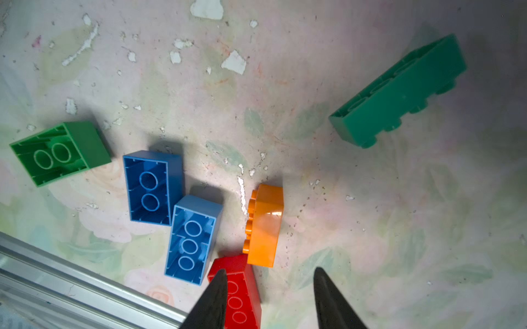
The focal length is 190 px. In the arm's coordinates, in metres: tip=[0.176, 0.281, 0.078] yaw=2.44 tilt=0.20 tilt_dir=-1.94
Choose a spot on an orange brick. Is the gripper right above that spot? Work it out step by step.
Orange brick: pixel (266, 202)
Where the gripper would land: (270, 236)
Error right in the image: about -0.003 m
Error up in the image: about 0.022 m
Image right, in the arm's axes = (cos(yaw), sin(yaw)) = (cos(2.44), sin(2.44)) = (-0.764, 0.645)
Image up, in the arm's axes = (-sin(yaw), cos(yaw)) = (-0.645, -0.764)
Move = error right * image right + error up * image up = -0.003 * (-0.764, 0.645) + 0.022 * (-0.645, -0.764) = (-0.012, -0.019) m
Goal = tip + move = (0.176, 0.281) + (-0.012, -0.019) = (0.164, 0.262) m
Length of the move = sqrt((-0.012)^2 + (-0.019)^2) = 0.022 m
Lined up (within 0.02 m)? 0.022 >= 0.02, so no
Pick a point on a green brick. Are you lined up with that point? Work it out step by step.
Green brick: pixel (63, 151)
Where the gripper would land: (270, 236)
Error right in the image: about -0.151 m
Error up in the image: about 0.050 m
Image right, in the arm's axes = (cos(yaw), sin(yaw)) = (cos(2.44), sin(2.44)) = (-0.764, 0.645)
Image up, in the arm's axes = (-sin(yaw), cos(yaw)) = (-0.645, -0.764)
Move = error right * image right + error up * image up = -0.151 * (-0.764, 0.645) + 0.050 * (-0.645, -0.764) = (0.083, -0.136) m
Goal = tip + move = (0.176, 0.281) + (0.083, -0.136) = (0.259, 0.145) m
Length of the move = sqrt(0.083^2 + (-0.136)^2) = 0.159 m
Lined up (within 0.02 m)? 0.159 >= 0.02, so no
